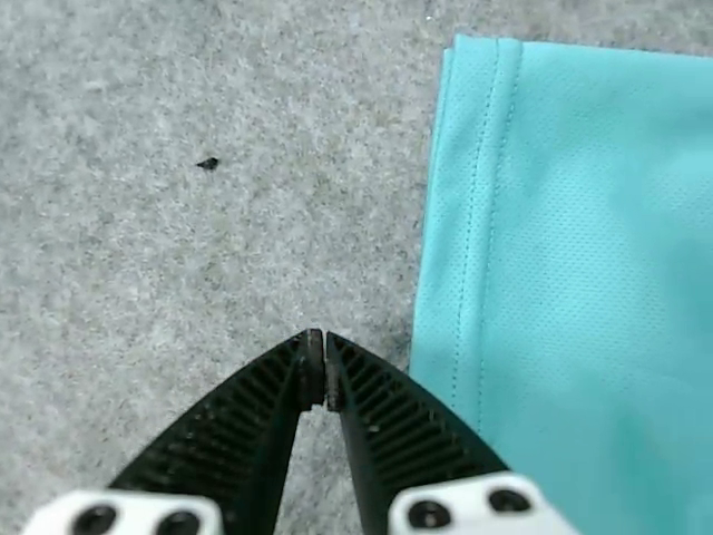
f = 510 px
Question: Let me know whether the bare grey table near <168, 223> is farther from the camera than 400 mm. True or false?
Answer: False.

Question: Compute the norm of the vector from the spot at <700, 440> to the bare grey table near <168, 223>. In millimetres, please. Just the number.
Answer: 163

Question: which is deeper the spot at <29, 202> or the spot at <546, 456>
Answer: spot at <29, 202>

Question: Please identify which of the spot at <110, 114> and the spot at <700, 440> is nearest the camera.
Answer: spot at <700, 440>

